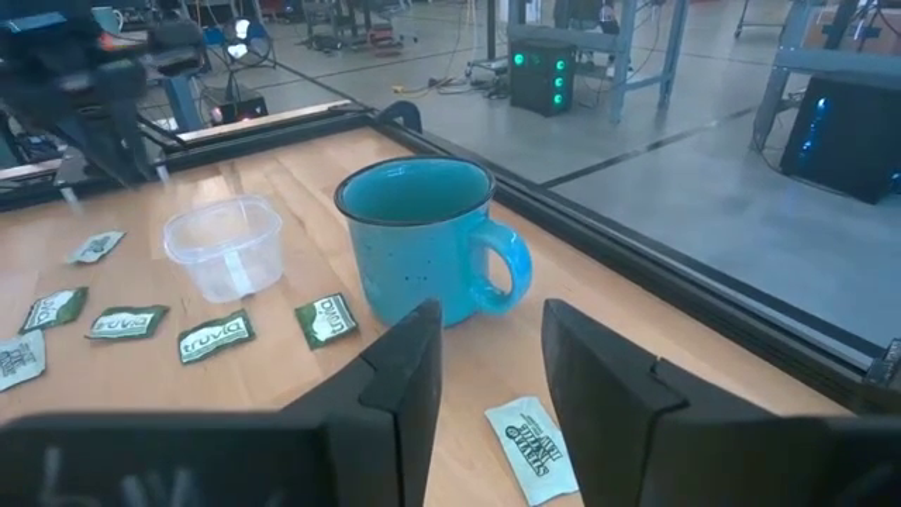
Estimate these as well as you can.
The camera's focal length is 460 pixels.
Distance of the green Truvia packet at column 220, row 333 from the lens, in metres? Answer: ~0.343 m
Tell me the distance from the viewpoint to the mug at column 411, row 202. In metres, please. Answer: ~0.374 m
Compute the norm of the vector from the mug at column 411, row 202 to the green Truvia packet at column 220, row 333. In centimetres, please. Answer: ~17.7 cm
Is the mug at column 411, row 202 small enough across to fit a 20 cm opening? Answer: yes
